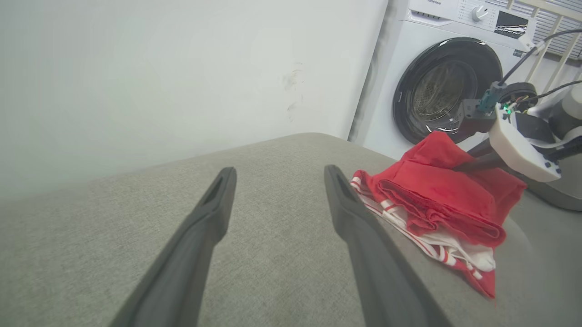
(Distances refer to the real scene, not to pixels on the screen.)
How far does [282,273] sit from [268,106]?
573mm

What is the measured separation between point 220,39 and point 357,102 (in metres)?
0.815

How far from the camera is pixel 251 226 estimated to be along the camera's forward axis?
0.239m

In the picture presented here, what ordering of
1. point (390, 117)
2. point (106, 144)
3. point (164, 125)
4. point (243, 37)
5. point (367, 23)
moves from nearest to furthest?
point (106, 144) < point (164, 125) < point (243, 37) < point (367, 23) < point (390, 117)

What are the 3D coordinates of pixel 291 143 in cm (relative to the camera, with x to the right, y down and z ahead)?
(0.1, -2.7, 50.9)

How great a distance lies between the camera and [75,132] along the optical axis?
1.241 ft

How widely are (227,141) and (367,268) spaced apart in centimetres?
60.9

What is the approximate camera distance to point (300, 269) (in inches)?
7.95

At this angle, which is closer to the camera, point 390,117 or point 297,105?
point 297,105

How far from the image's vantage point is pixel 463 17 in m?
0.941

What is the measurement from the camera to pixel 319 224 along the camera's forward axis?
26.1 centimetres

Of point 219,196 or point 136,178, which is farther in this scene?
point 136,178

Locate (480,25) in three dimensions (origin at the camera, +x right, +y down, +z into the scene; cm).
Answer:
(85.0, -58.1, 95.9)

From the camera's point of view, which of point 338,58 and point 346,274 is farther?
point 338,58

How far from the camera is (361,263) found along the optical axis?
0.067 metres

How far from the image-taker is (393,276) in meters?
0.057

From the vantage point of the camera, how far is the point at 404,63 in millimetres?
1017

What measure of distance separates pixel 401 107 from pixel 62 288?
3.929 feet

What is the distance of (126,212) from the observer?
0.233m

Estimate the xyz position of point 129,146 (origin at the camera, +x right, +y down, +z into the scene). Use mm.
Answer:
(-334, -16, 452)

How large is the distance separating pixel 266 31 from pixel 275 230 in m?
0.547

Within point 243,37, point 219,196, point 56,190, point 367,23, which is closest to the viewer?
point 219,196

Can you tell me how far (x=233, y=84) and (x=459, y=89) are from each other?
117.4 centimetres
